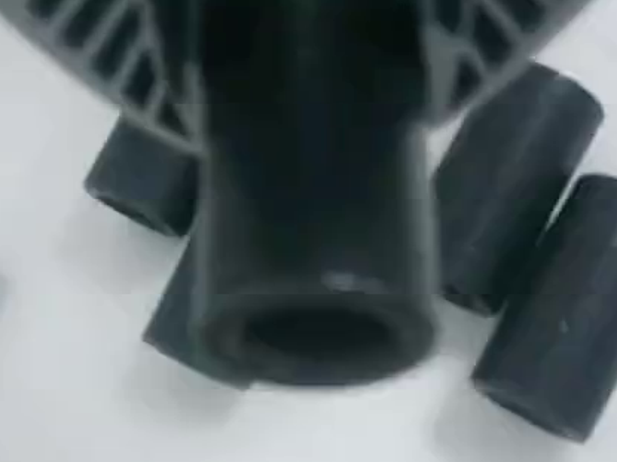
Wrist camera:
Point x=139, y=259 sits 21.3 centimeters from the camera.
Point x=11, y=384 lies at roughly 21.6 centimeters from the camera.
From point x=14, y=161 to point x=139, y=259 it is 4.9 centimeters.
